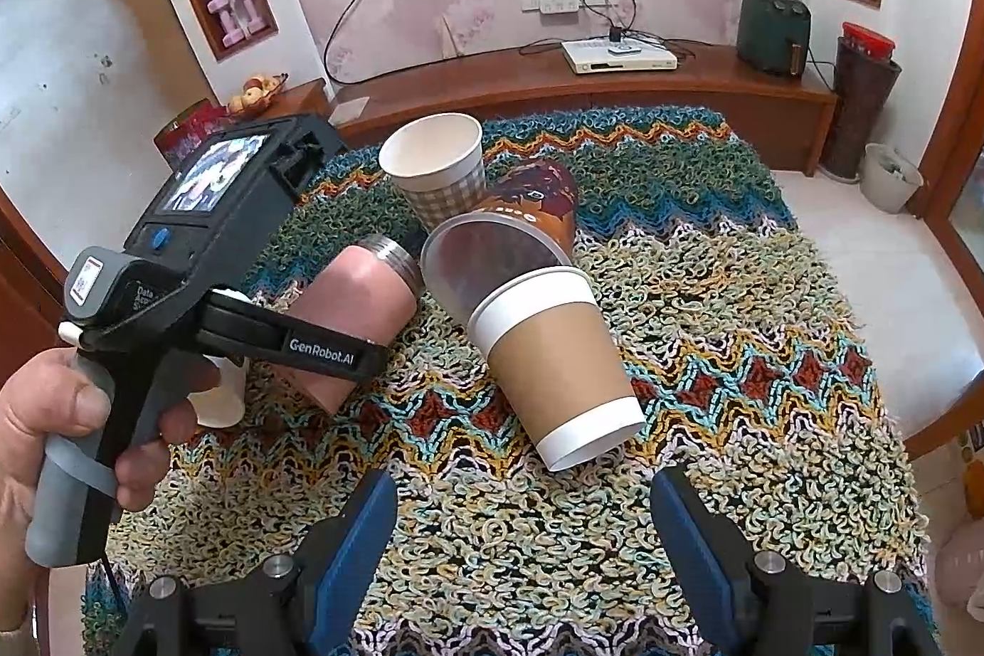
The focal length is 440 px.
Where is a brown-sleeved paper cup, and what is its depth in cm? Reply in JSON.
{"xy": [544, 340], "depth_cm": 19.7}
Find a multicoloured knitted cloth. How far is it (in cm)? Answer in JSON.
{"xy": [524, 639], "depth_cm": 18.2}
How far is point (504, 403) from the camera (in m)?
0.247
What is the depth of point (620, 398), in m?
0.189
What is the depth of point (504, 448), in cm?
23.8
